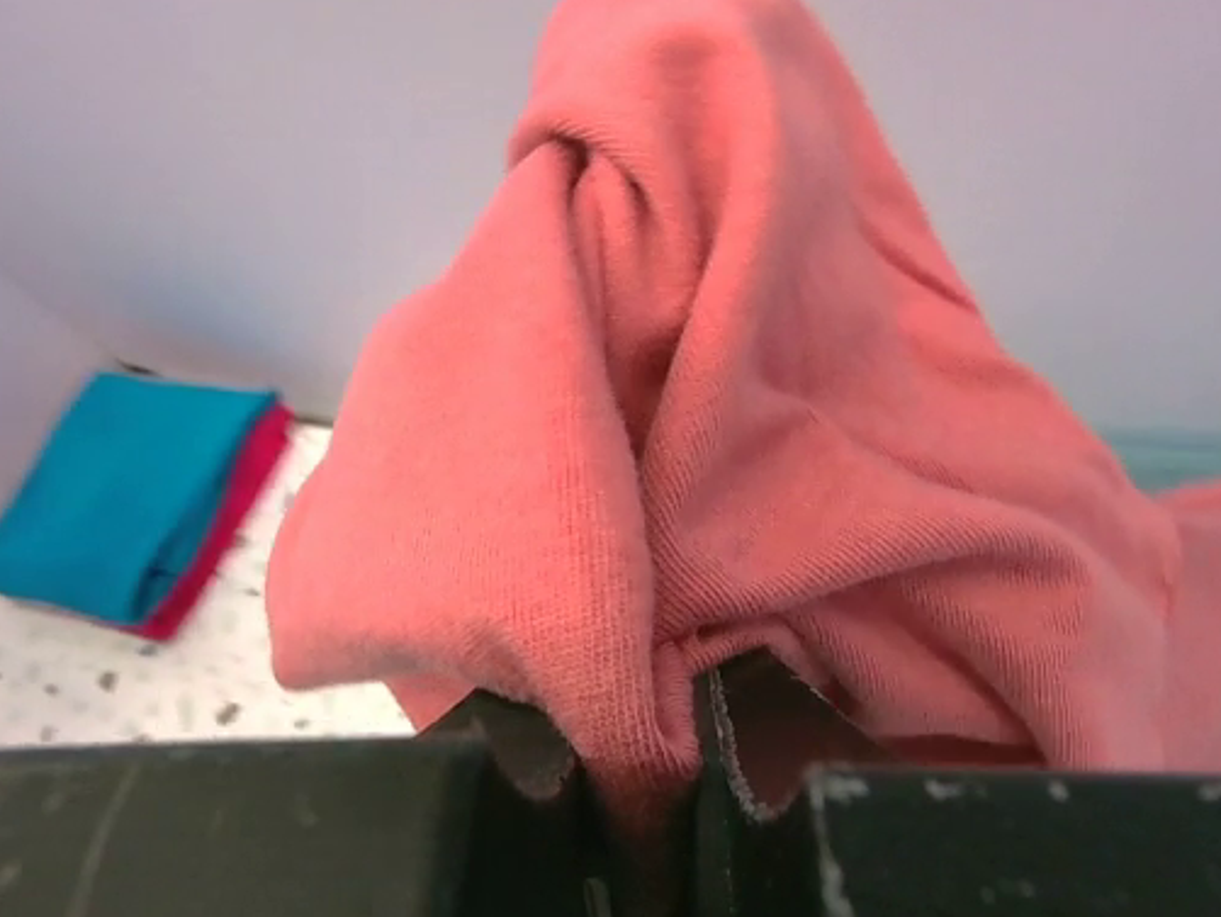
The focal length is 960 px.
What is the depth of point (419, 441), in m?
0.10
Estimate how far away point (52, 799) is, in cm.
3.3
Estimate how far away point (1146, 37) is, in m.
0.32
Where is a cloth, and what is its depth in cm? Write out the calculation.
Location: (117, 504)
Edges: (54, 607), (193, 384)
Span in pixels = √((193 − 54)² + (607 − 384)²) = 263 px
Actual span ≈ 21.2 cm
Depth = focal length × actual span ÷ span in pixels = 960 × 21.2 ÷ 263 = 77.4 cm
